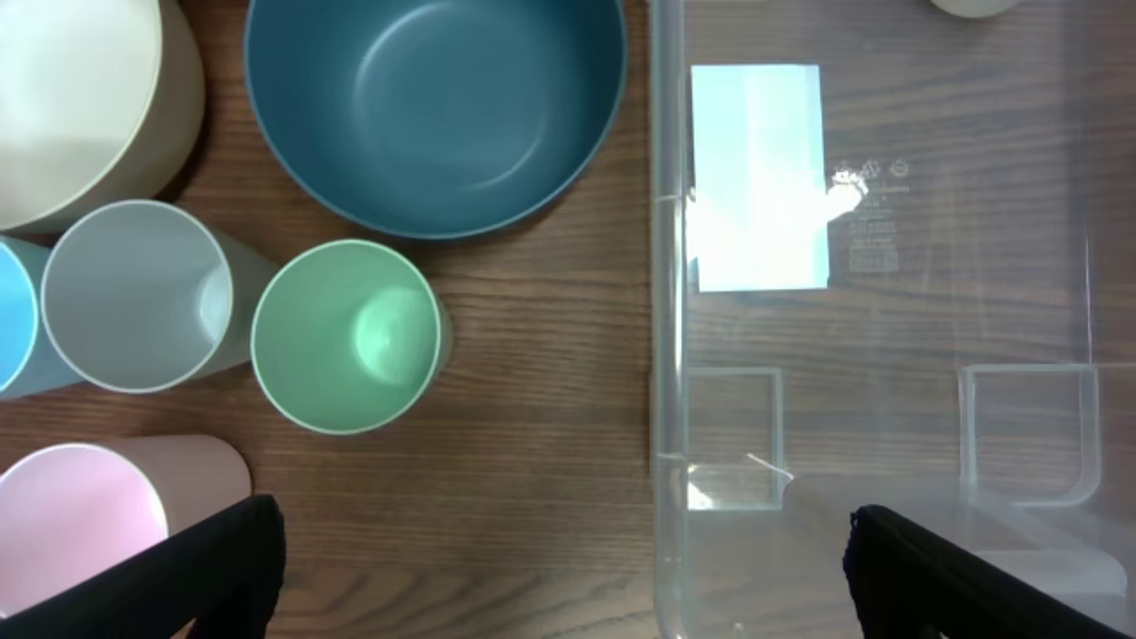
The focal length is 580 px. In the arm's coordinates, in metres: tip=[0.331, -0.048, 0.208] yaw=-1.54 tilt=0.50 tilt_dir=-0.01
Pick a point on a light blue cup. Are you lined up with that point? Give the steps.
Light blue cup: at (38, 371)
Where the gripper would land: (560, 402)
Gap right in the picture: about -0.216 m
Gap up in the picture: about 0.017 m
Picture right, in the arm's axes = (cos(yaw), sin(yaw)) = (cos(-1.54), sin(-1.54)) = (0.031, -1.000)
Picture up, in the arm's axes = (-sin(yaw), cos(yaw)) = (1.000, 0.031)
Move = gap right * picture right + gap up * picture up = -0.216 * (0.031, -1.000) + 0.017 * (1.000, 0.031) = (0.010, 0.217) m
New position = tip + move = (0.331, -0.048) + (0.010, 0.217) = (0.341, 0.169) m
Distance to move = sqrt(0.010^2 + 0.217^2) = 0.217 m
Lined up (within 0.02 m)? 0.217 >= 0.02, so no
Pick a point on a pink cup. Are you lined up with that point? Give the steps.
Pink cup: at (96, 497)
Where the gripper would land: (560, 402)
Gap right in the picture: about -0.220 m
Gap up in the picture: about -0.045 m
Picture right, in the arm's axes = (cos(yaw), sin(yaw)) = (cos(-1.54), sin(-1.54)) = (0.031, -1.000)
Picture up, in the arm's axes = (-sin(yaw), cos(yaw)) = (1.000, 0.031)
Move = gap right * picture right + gap up * picture up = -0.220 * (0.031, -1.000) + (-0.045) * (1.000, 0.031) = (-0.052, 0.219) m
New position = tip + move = (0.331, -0.048) + (-0.052, 0.219) = (0.279, 0.171) m
Distance to move = sqrt((-0.052)^2 + 0.219^2) = 0.225 m
Lined up (within 0.02 m)? 0.225 >= 0.02, so no
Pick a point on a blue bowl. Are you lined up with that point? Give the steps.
Blue bowl: at (435, 103)
Where the gripper would land: (560, 402)
Gap right in the picture: about -0.070 m
Gap up in the picture: about 0.161 m
Picture right, in the arm's axes = (cos(yaw), sin(yaw)) = (cos(-1.54), sin(-1.54)) = (0.031, -1.000)
Picture up, in the arm's axes = (-sin(yaw), cos(yaw)) = (1.000, 0.031)
Move = gap right * picture right + gap up * picture up = -0.070 * (0.031, -1.000) + 0.161 * (1.000, 0.031) = (0.159, 0.075) m
New position = tip + move = (0.331, -0.048) + (0.159, 0.075) = (0.490, 0.027) m
Distance to move = sqrt(0.159^2 + 0.075^2) = 0.176 m
Lined up (within 0.02 m)? 0.176 >= 0.02, so no
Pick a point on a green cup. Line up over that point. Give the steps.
Green cup: at (352, 334)
Where the gripper would land: (560, 402)
Gap right in the picture: about -0.111 m
Gap up in the picture: about 0.034 m
Picture right, in the arm's axes = (cos(yaw), sin(yaw)) = (cos(-1.54), sin(-1.54)) = (0.031, -1.000)
Picture up, in the arm's axes = (-sin(yaw), cos(yaw)) = (1.000, 0.031)
Move = gap right * picture right + gap up * picture up = -0.111 * (0.031, -1.000) + 0.034 * (1.000, 0.031) = (0.031, 0.112) m
New position = tip + move = (0.331, -0.048) + (0.031, 0.112) = (0.362, 0.064) m
Distance to move = sqrt(0.031^2 + 0.112^2) = 0.116 m
Lined up before the move (within 0.02 m)? 0.116 >= 0.02, so no
